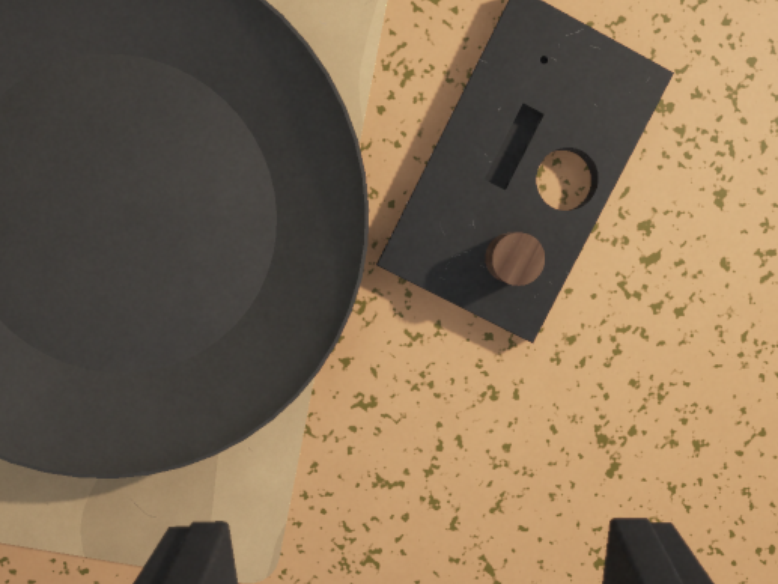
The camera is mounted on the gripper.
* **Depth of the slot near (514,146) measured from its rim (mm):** 8 mm
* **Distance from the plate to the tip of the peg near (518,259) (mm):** 20 mm
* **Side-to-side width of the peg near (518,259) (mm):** 27 mm
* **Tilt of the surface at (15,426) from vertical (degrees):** 64 degrees
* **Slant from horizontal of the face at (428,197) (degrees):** 0 degrees
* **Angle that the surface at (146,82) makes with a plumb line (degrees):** 90 degrees
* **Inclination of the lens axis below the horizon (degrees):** 84 degrees
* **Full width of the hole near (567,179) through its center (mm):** 33 mm
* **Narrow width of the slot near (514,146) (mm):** 13 mm
